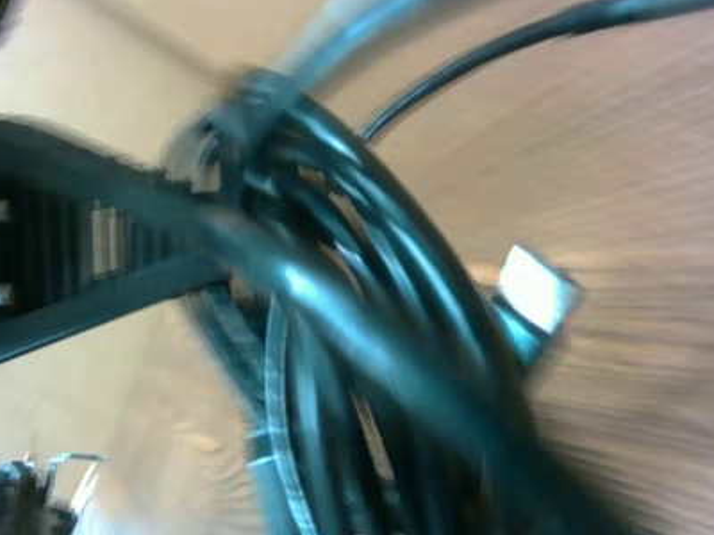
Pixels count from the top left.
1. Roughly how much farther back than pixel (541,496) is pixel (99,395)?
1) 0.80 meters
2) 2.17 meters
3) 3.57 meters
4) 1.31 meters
1
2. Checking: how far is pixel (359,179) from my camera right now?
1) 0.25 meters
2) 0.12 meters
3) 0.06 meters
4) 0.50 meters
2
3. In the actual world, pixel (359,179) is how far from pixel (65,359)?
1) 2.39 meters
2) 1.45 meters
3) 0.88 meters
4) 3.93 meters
3
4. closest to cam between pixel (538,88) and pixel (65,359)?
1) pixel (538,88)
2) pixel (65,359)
1
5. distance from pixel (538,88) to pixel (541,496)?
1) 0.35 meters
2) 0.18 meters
1
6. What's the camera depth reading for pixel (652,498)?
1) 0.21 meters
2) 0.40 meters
1
